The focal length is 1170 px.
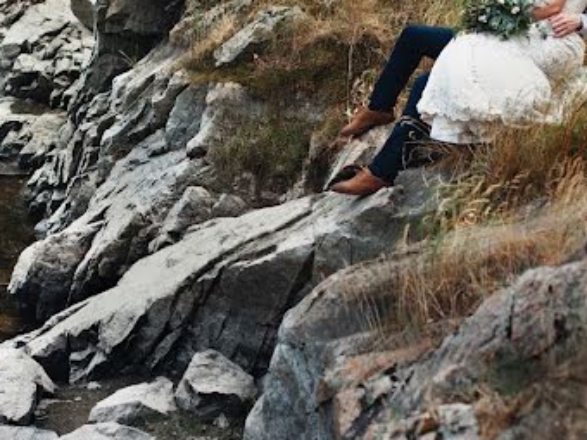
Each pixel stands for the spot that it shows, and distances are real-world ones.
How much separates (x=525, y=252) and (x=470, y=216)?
903 mm

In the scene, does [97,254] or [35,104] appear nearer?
[97,254]

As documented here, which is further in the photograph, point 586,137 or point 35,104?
point 35,104

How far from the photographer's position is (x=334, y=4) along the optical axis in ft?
33.8

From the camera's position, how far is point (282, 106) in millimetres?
9789

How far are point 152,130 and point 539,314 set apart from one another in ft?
22.8

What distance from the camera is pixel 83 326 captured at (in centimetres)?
849

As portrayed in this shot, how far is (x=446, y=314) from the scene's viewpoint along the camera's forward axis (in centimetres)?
552

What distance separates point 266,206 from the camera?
9304 millimetres

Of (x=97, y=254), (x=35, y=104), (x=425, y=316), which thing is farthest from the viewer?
(x=35, y=104)

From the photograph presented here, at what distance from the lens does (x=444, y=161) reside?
286 inches

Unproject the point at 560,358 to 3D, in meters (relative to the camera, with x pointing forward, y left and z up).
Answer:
(4.31, -0.99, -0.51)

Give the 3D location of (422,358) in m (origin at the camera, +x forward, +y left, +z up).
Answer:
(5.01, -0.55, -0.59)

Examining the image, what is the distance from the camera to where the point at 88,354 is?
840cm

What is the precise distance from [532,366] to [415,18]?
612 centimetres

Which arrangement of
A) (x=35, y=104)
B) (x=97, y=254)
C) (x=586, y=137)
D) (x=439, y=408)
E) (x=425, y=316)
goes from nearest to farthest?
(x=439, y=408) → (x=425, y=316) → (x=586, y=137) → (x=97, y=254) → (x=35, y=104)

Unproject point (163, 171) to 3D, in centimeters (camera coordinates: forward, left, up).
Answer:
(994, 111, 41)

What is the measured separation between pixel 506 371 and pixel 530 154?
267 centimetres

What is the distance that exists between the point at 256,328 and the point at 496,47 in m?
2.45

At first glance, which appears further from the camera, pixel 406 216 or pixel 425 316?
pixel 406 216

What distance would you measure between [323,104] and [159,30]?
3.83 metres

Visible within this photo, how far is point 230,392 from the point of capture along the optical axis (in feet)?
25.0

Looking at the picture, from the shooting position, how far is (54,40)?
16.1 metres
